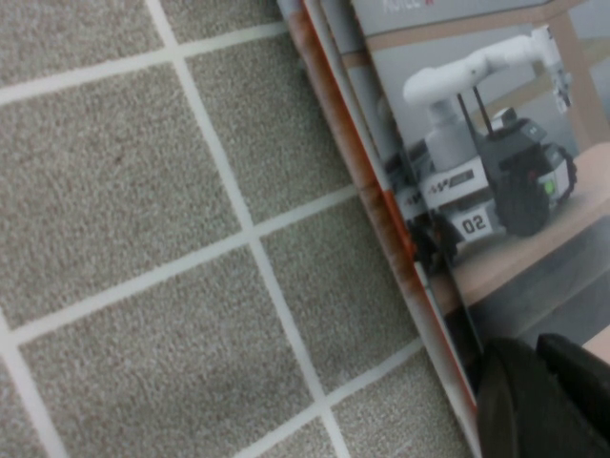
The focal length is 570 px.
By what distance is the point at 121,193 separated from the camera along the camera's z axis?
4.35 inches

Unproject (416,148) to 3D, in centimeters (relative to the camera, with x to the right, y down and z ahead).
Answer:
(2.5, -2.0, 12.8)

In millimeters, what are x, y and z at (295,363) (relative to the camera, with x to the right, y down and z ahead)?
(-1, 27, 121)

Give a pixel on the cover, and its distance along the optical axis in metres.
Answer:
(497, 143), 0.130 metres

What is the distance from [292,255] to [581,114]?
0.255 feet

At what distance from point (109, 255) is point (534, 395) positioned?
7.7 cm

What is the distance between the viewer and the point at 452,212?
0.129 m

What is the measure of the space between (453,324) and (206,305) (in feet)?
0.183

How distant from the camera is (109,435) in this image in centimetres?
10.5

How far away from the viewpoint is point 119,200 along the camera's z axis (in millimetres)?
110

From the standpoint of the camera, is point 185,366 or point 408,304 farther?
point 408,304

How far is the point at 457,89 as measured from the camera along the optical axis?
129 mm

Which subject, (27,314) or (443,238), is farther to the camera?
(443,238)

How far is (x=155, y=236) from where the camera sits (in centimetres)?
11.3

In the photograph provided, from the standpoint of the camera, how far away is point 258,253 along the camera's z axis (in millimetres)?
121

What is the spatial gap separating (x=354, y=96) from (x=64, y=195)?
0.062 metres

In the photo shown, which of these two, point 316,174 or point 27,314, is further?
point 316,174

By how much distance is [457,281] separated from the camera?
0.129 metres
